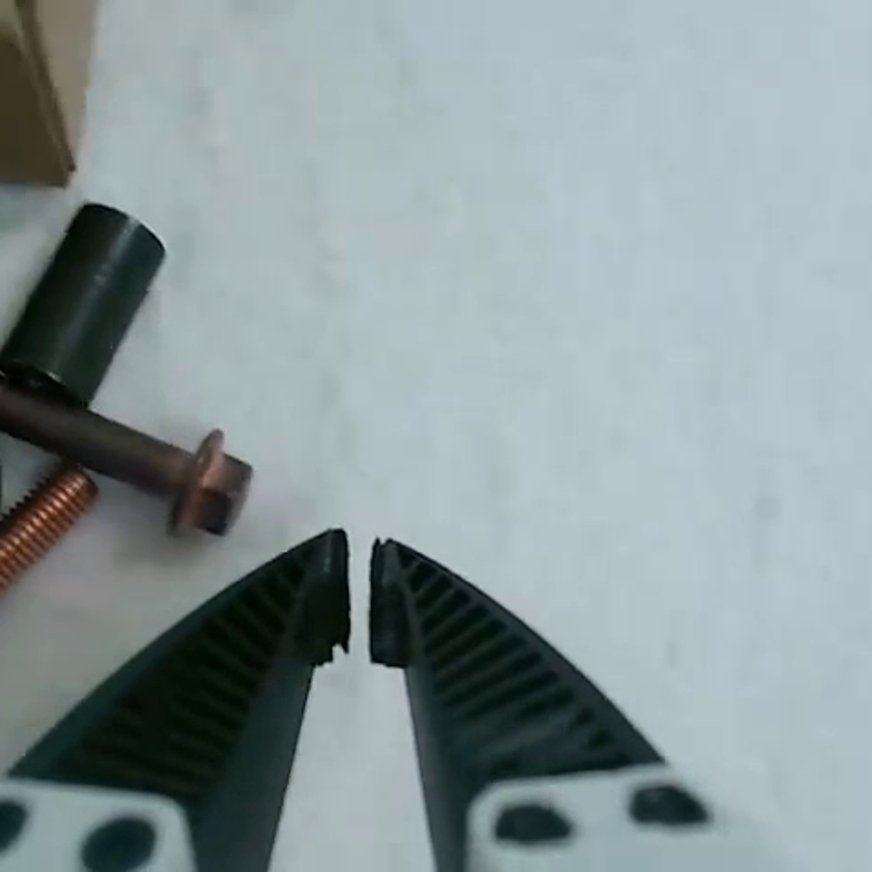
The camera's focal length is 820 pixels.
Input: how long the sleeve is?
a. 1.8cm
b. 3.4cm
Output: b
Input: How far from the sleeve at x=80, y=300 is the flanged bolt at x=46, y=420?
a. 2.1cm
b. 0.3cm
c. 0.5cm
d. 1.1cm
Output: a
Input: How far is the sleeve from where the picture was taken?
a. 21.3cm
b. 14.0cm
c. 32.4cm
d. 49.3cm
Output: b
